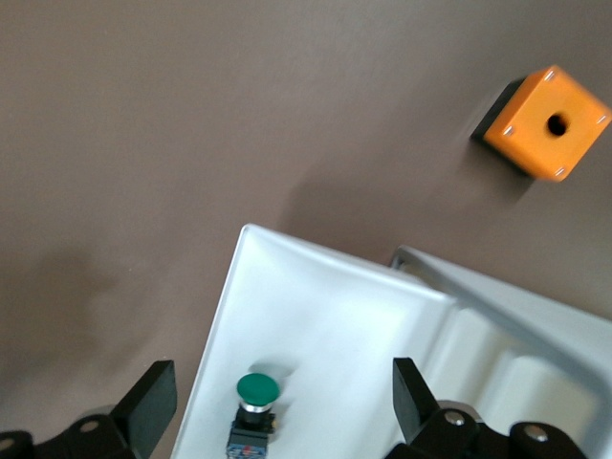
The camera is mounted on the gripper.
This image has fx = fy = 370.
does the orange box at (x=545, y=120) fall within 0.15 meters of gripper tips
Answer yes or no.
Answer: No.
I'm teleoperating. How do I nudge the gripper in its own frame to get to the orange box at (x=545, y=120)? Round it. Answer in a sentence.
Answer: The hand-frame displacement from the fingertips to the orange box at (x=545, y=120) is 0.23 meters to the right, 0.14 meters up and 0.18 meters forward.
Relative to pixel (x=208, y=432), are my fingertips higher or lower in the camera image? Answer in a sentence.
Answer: In the camera image, the fingertips appear higher than pixel (x=208, y=432).
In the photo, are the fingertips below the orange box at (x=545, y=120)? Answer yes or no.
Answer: Yes.
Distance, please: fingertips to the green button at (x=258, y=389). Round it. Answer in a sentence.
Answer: Measured from the fingertips, the green button at (x=258, y=389) is 0.17 meters away.
